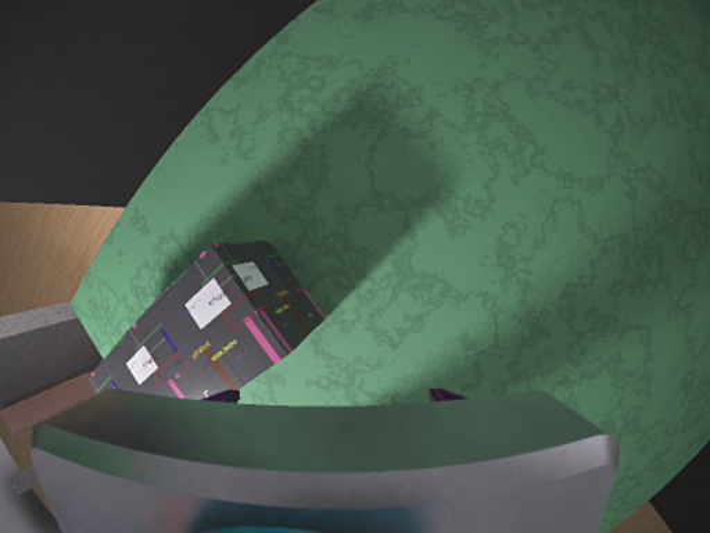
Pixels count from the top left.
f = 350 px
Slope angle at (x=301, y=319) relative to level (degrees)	90
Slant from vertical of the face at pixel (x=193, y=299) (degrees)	90
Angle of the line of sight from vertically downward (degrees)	11
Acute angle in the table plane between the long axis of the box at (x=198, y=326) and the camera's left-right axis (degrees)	37
